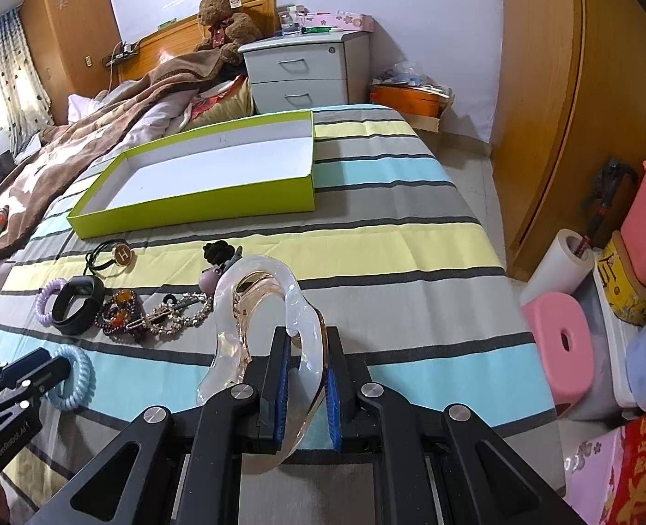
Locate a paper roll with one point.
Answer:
[555,269]

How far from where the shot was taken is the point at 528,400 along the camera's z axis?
113 mm

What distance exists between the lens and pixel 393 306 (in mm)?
164

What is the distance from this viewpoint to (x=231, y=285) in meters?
0.123

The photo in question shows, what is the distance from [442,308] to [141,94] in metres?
1.268

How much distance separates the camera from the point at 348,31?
843 mm

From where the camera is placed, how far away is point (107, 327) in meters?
0.156

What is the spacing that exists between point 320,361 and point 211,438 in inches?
1.93

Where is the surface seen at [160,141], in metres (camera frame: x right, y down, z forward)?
(-0.213, -0.163, 0.308)

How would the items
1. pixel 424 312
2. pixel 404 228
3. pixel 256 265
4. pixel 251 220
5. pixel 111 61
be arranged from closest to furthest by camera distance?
pixel 256 265, pixel 424 312, pixel 404 228, pixel 251 220, pixel 111 61

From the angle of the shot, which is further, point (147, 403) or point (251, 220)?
point (251, 220)

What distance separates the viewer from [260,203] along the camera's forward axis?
217mm

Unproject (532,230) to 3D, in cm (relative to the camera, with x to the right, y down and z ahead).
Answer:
(55.5, -8.5, 59.6)

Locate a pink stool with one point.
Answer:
(564, 343)

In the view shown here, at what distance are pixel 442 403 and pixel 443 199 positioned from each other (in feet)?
0.548

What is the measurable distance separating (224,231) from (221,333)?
0.421ft

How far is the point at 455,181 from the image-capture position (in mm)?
1084

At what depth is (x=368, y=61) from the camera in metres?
1.029

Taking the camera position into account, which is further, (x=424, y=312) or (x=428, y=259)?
(x=428, y=259)
